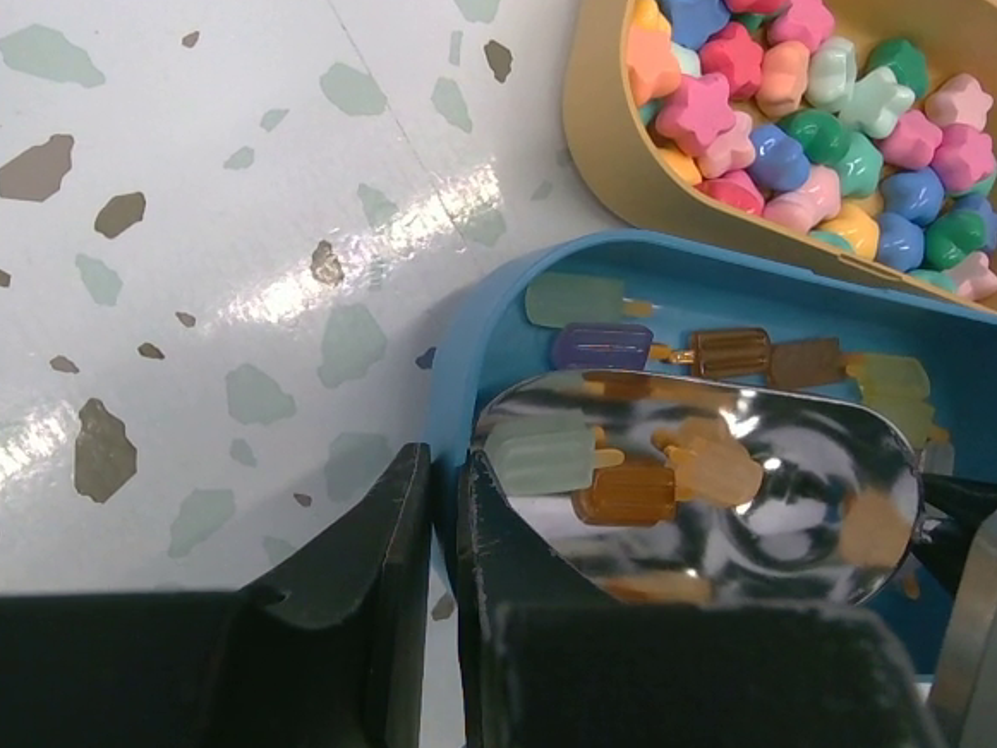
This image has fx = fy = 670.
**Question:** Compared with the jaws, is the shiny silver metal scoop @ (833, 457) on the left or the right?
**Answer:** right

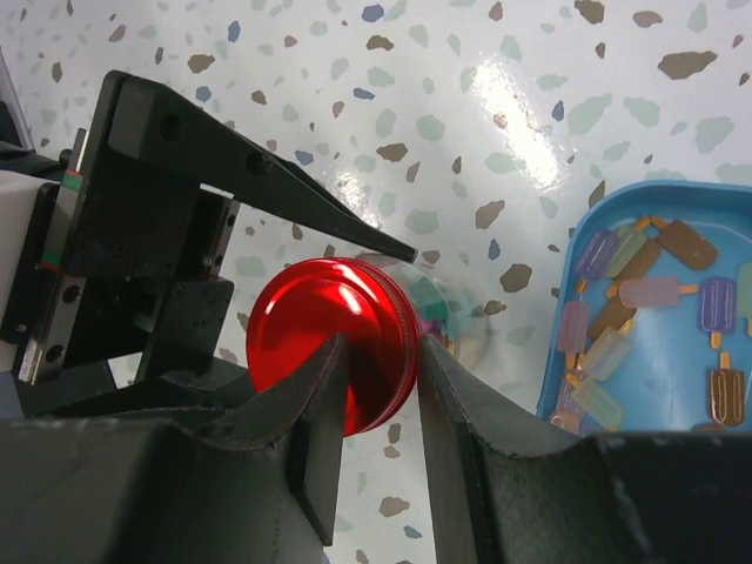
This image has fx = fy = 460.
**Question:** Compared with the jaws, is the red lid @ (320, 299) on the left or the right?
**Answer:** left

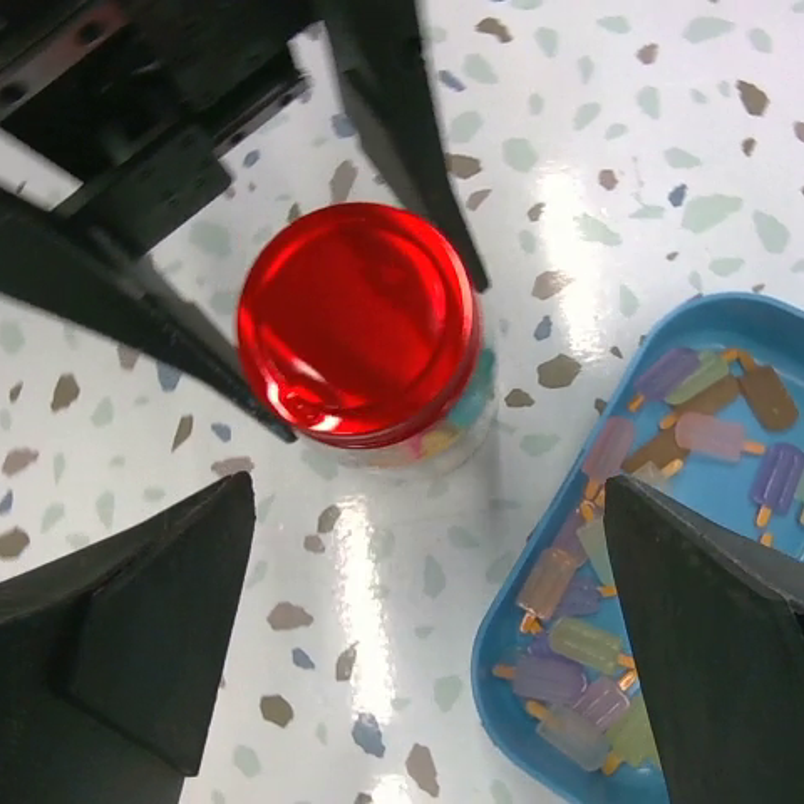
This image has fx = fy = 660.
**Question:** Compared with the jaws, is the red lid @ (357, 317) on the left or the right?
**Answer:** left

